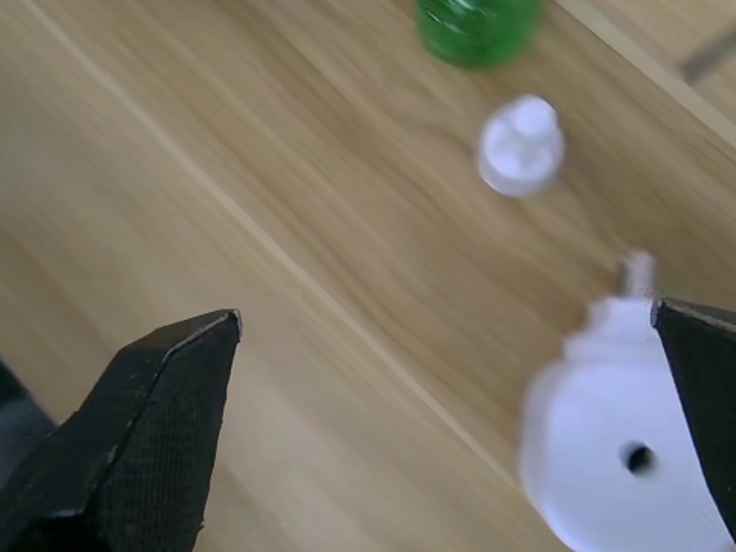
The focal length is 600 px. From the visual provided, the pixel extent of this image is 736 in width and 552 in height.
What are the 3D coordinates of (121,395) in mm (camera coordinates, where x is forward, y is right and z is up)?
(70, -28, -14)

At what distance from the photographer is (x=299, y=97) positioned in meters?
0.220

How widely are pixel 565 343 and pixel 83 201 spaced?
0.179m

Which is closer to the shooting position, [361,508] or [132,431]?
[132,431]

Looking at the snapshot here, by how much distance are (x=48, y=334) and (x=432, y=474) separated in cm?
14.3

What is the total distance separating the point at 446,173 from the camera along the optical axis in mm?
214

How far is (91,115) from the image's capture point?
0.224 meters

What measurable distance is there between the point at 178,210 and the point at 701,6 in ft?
0.688

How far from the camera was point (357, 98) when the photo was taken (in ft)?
0.720

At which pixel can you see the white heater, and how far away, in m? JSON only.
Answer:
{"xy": [623, 454], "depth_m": 0.160}

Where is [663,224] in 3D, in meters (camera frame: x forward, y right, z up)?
(0.205, 0.105, 0.018)

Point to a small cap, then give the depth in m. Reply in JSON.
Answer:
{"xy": [522, 147], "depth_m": 0.188}

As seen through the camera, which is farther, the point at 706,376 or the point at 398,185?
the point at 398,185

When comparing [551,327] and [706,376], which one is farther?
[551,327]

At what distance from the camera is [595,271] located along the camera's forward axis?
205mm

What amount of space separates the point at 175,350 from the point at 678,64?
21.4 centimetres

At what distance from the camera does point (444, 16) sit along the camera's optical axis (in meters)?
0.196

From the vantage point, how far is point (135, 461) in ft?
0.212

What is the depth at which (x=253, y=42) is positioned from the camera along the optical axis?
0.224 meters
